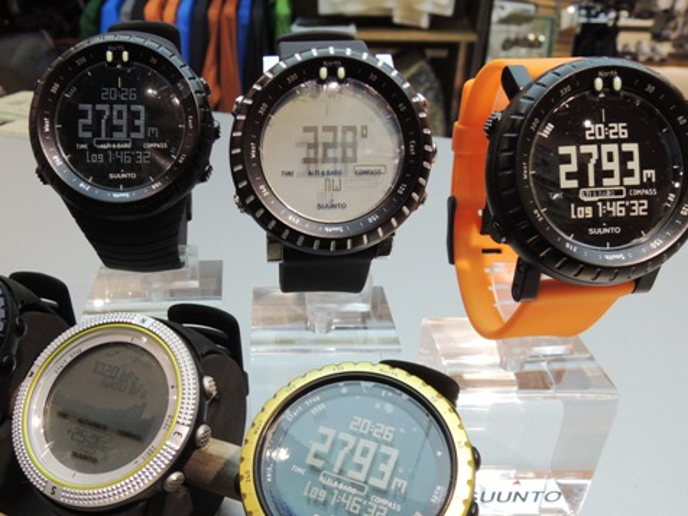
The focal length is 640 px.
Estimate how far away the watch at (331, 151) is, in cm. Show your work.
Endpoints: (333, 39), (331, 293)
Physical size ≈ 7.2 cm
Size in the image = √((333 - 331)² + (293 - 39)²) = 254 px
Depth = focal length · physical size / size in the image = 640 · 7.2 / 254 = 18.1 cm
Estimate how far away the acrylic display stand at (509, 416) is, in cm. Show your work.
Endpoints: (514, 339), (514, 515)
Physical size ≈ 5.7 cm
Size in the image = 515 - 339 = 176 px
Depth = focal length · physical size / size in the image = 640 · 5.7 / 176 = 20.7 cm
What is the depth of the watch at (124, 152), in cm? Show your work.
Endpoints: (122, 31), (122, 270)
Physical size ≈ 7.5 cm
Size in the image = 270 - 31 = 239 px
Depth = focal length · physical size / size in the image = 640 · 7.5 / 239 = 20.1 cm
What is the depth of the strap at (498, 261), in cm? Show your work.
Endpoints: (491, 60), (568, 337)
Physical size ≈ 7.7 cm
Size in the image = √((568 - 491)² + (337 - 60)²) = 288 px
Depth = focal length · physical size / size in the image = 640 · 7.7 / 288 = 17.1 cm
